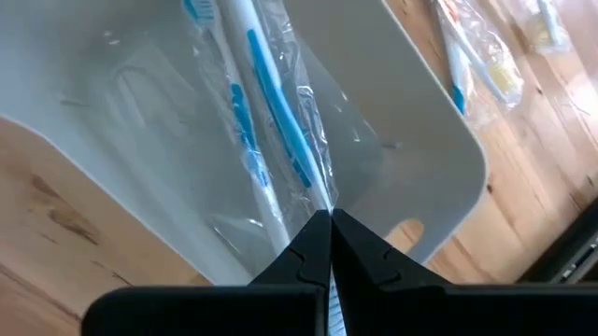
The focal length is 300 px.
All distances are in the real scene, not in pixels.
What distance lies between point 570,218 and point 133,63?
0.38 meters

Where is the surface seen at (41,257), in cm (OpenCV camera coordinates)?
(-15.1, 5.1, 17.1)

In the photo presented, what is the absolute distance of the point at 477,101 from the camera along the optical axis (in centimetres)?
22.7

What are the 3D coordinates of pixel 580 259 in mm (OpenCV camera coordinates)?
(249, 83, 272)

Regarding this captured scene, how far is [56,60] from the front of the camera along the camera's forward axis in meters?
0.16

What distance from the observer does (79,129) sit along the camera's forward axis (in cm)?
16.7

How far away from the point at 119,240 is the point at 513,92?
0.30m

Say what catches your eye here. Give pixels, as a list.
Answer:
- wrapped blue toothbrush (280,120)

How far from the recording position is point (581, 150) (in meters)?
0.27

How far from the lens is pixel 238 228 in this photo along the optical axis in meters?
0.19

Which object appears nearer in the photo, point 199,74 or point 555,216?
point 199,74

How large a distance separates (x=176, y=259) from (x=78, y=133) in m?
0.09

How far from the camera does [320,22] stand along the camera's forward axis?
18.8cm

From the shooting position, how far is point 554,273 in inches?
10.58

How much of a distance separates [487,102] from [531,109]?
0.188 feet

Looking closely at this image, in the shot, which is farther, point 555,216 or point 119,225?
point 555,216

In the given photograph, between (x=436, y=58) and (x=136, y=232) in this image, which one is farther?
(x=436, y=58)

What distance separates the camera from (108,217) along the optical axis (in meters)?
0.18
